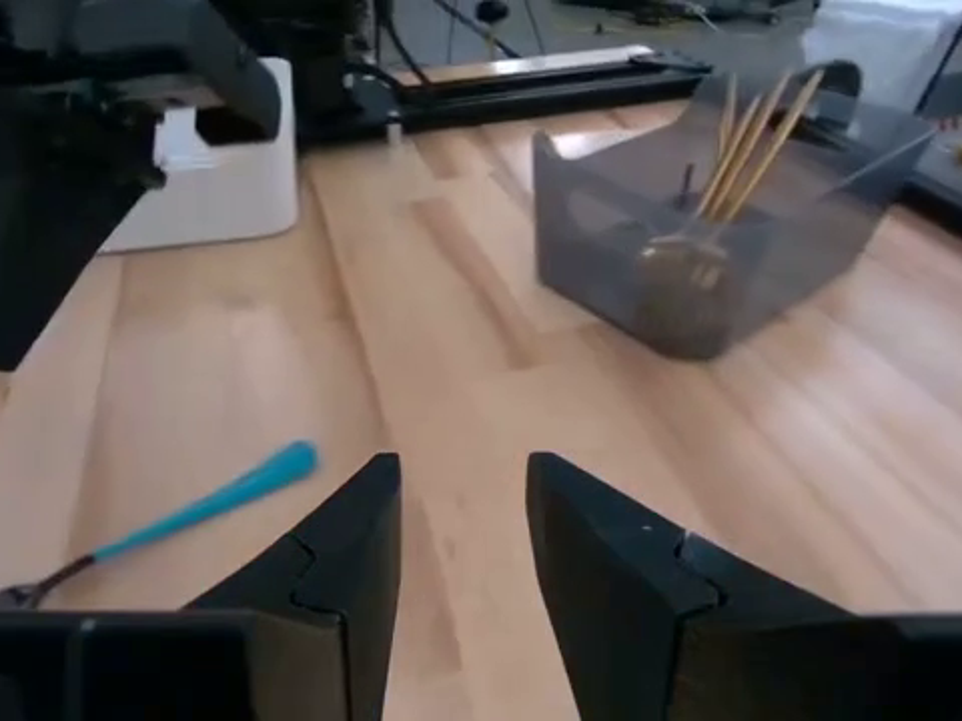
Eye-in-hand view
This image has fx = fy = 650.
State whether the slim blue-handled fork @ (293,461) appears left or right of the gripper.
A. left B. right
A

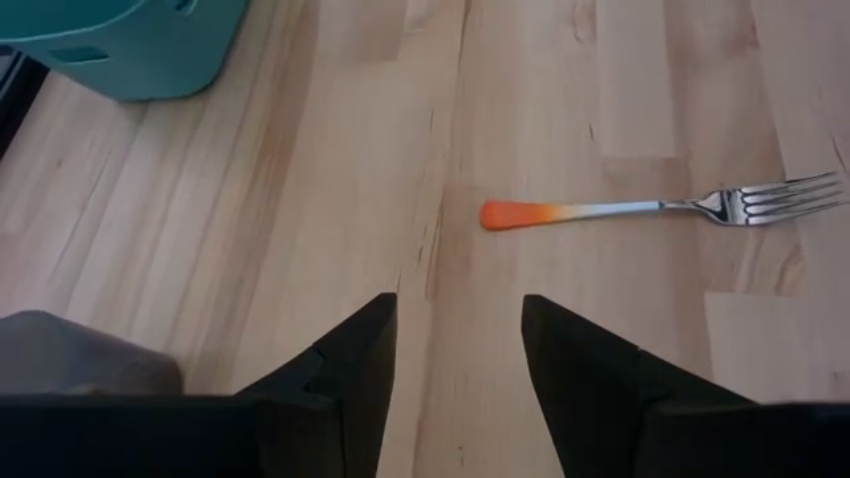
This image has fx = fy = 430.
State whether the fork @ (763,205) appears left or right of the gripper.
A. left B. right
B

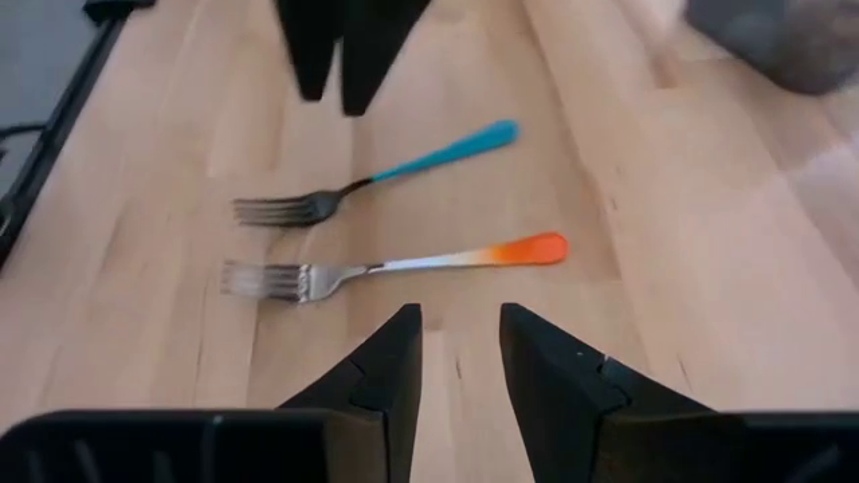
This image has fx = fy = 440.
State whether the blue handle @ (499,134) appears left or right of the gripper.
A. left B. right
B

